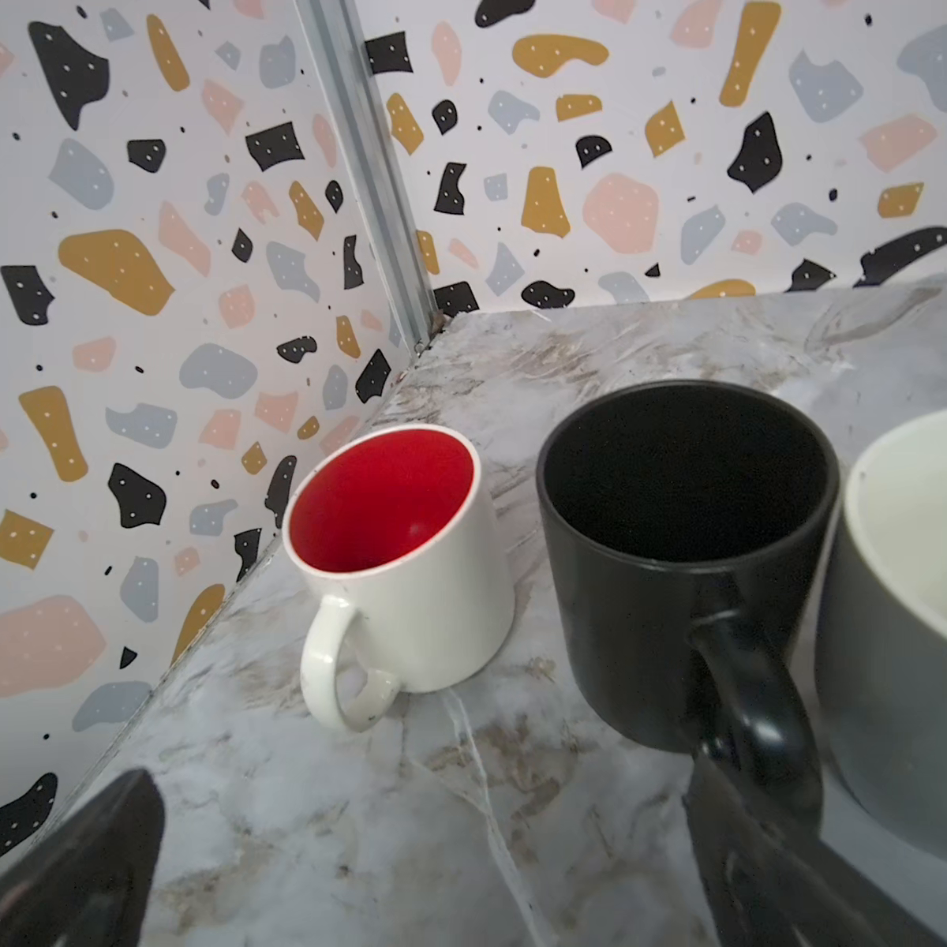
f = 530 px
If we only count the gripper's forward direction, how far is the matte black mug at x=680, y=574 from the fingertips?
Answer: Approximately 4.5cm.
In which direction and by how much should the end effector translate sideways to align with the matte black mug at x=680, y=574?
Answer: Roughly 6.2cm to the right for the matte black mug at x=680, y=574.
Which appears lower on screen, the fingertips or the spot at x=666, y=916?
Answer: The spot at x=666, y=916 is lower in the photo.
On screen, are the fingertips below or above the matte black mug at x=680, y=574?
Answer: The fingertips appear below the matte black mug at x=680, y=574 in the picture.
